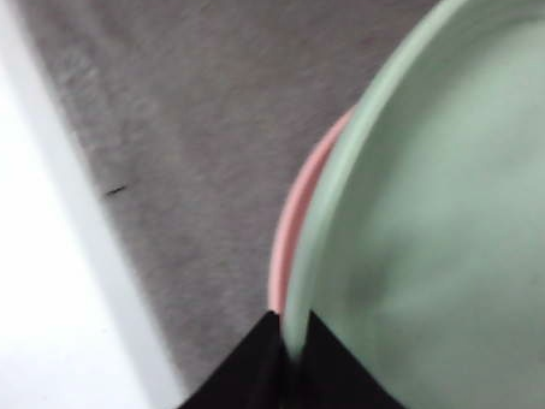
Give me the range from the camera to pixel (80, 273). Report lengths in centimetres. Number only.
23.5
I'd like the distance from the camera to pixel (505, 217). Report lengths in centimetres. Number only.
15.1
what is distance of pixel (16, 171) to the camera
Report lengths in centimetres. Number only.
24.0
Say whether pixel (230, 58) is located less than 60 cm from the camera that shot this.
yes
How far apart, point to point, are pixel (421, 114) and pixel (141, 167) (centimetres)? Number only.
14.9
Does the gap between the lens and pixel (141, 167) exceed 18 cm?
yes
